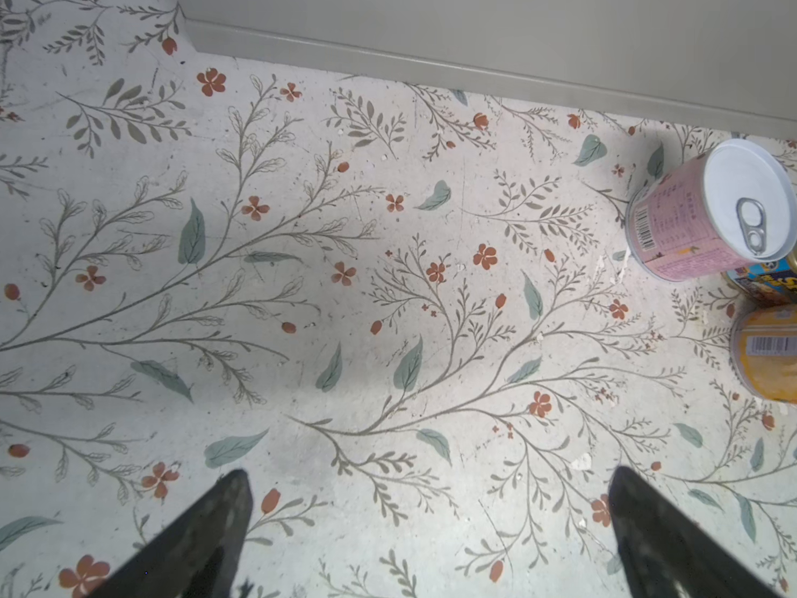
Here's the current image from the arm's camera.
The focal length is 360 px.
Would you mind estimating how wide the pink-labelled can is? The span of the pink-labelled can from edge to edge is 2.7 inches.
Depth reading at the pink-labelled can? Relative to the camera, the pink-labelled can sits at a depth of 8.4 inches.
